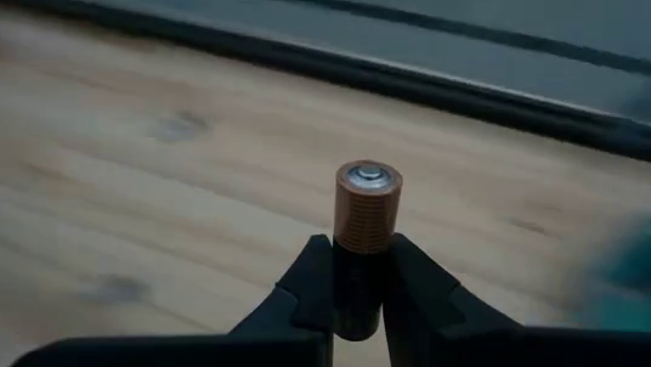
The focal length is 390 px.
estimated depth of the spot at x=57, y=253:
28.9 centimeters
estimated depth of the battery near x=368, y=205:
8.4 centimeters
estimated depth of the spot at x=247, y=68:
36.4 centimeters
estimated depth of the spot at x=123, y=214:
30.2 centimeters
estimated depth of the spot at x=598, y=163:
31.9 centimeters
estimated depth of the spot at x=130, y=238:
29.4 centimeters
